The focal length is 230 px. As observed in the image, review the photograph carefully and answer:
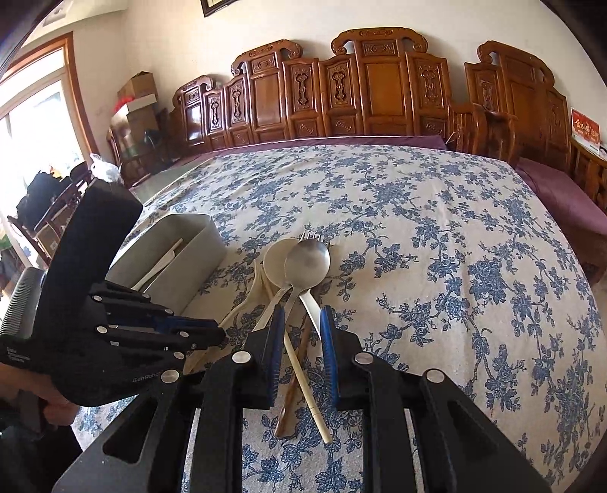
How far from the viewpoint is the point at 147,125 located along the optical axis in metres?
1.474

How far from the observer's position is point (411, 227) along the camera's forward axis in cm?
27.3

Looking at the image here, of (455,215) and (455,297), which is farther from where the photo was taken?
(455,215)

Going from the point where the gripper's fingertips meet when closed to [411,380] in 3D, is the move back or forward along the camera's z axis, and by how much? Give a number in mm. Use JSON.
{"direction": "back", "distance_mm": 64}

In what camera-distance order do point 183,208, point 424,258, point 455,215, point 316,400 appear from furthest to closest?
point 183,208 > point 455,215 > point 424,258 > point 316,400

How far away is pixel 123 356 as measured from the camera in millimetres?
87

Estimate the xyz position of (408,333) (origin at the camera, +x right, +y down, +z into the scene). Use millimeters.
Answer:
(88, 64, 171)

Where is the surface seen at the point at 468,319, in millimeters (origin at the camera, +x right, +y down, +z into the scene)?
(147, 56, 163)

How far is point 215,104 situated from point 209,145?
326 mm

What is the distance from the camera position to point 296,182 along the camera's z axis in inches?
17.21

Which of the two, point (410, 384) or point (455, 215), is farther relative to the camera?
point (455, 215)

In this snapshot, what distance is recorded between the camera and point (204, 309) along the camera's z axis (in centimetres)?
23.2

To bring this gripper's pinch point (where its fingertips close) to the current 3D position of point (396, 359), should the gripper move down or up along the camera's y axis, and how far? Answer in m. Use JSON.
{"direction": "down", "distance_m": 0.043}

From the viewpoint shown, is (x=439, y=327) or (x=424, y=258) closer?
(x=439, y=327)

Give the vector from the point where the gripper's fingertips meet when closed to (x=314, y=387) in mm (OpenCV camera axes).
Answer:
(8, 61, 25)

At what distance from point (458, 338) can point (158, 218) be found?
58.0 centimetres

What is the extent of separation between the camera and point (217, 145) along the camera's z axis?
4.959 feet

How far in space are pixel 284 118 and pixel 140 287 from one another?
4.264 feet

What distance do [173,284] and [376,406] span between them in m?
0.228

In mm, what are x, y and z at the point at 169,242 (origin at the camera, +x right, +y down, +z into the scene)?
(-210, -22, 328)

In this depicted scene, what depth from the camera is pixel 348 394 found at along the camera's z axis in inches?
2.48

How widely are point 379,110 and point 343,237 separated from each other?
1.075 metres

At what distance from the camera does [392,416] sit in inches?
1.90

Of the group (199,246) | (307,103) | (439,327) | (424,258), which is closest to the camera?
(439,327)

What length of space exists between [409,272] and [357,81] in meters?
1.205

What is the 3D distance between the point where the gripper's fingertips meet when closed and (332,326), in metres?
0.031

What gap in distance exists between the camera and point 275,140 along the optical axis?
4.317 ft
